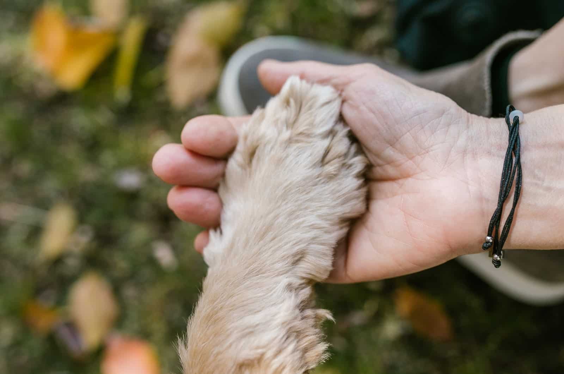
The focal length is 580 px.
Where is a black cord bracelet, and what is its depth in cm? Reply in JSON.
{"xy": [505, 187], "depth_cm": 23.0}
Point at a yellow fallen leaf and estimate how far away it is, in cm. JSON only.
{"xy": [128, 58], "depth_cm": 38.5}
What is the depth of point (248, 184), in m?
0.240
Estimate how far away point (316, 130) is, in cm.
23.9
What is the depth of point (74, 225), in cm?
38.9
